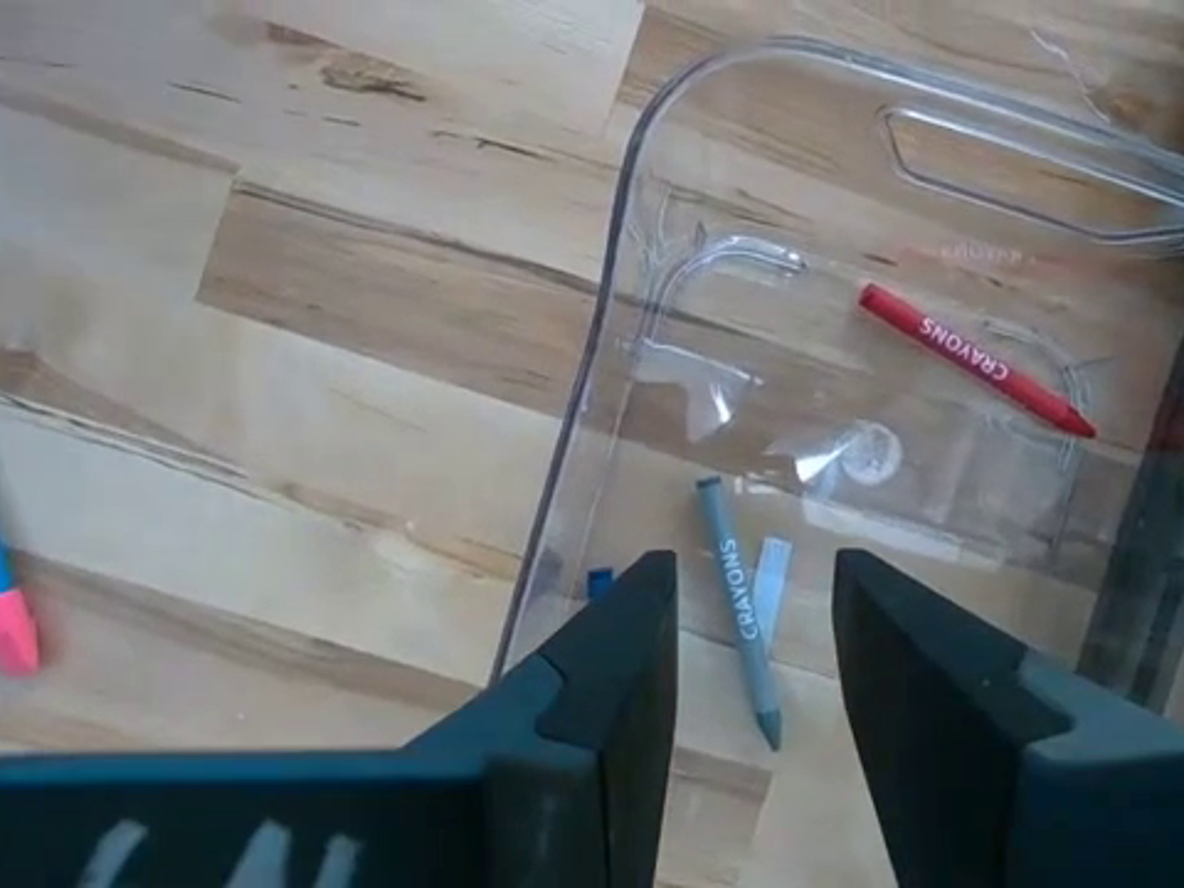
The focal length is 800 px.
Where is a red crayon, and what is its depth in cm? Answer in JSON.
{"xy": [899, 312], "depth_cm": 25.4}
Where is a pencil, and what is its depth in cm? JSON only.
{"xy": [3, 608], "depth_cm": 23.2}
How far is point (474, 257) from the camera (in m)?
0.250
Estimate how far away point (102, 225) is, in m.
0.240
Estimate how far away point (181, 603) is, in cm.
24.5
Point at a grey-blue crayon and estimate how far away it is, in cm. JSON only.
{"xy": [711, 494], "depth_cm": 25.6}
